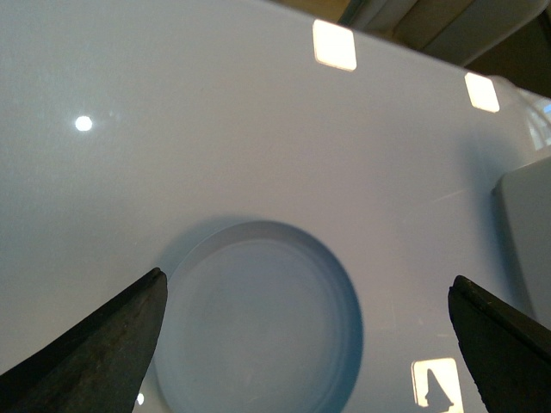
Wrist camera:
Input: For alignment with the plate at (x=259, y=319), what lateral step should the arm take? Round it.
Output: 2 centimetres left.
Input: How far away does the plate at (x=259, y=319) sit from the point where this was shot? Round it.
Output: 32 centimetres.
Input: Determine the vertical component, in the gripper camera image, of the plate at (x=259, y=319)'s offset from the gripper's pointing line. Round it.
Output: Roughly 18 centimetres down.
